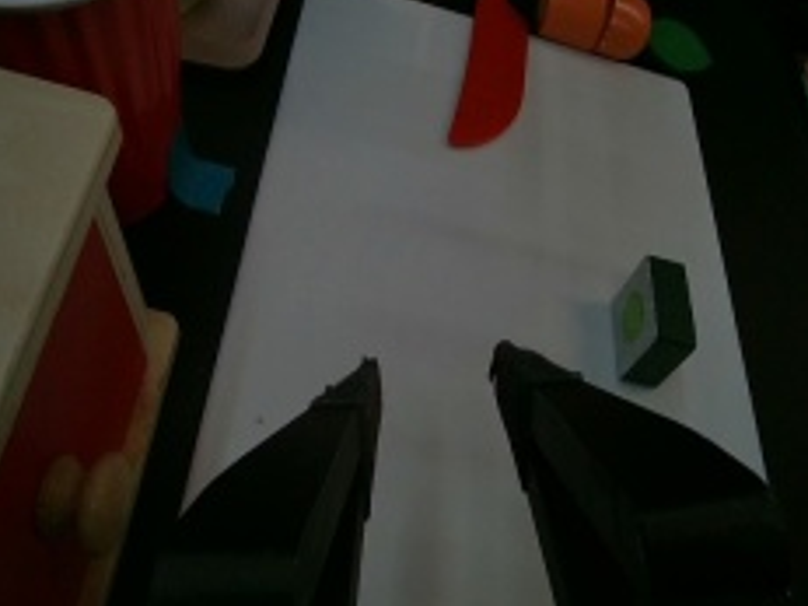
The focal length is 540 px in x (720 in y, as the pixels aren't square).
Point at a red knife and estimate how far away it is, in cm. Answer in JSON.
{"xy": [491, 99], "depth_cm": 33.1}
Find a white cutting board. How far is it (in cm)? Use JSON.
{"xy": [369, 236], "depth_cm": 27.7}
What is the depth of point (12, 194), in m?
0.14
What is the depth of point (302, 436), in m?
0.10
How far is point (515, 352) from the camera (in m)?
0.14
